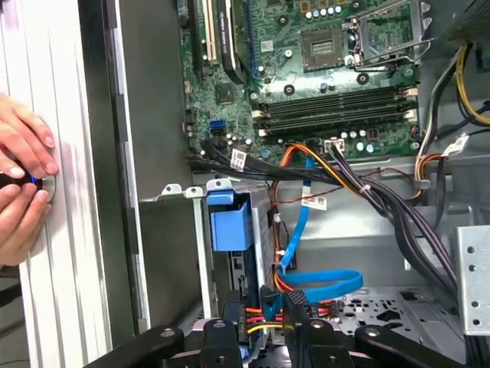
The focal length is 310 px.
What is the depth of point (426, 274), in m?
0.204
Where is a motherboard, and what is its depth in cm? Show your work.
Location: (318, 73)
Opposite edges: (184, 81), (416, 81)
Apparent span = 416 - 184 = 232 px
True span ≈ 24.6 cm
Depth = focal length · true span / apparent span = 310 · 24.6 / 232 = 32.9 cm
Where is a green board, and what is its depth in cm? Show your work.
Location: (213, 97)
Opposite edges: (185, 84), (416, 75)
Apparent span = √((416 - 185)² + (84 - 75)²) = 231 px
True span ≈ 24.2 cm
Depth = focal length · true span / apparent span = 310 · 24.2 / 231 = 32.5 cm
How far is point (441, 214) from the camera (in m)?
0.234
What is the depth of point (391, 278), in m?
0.325
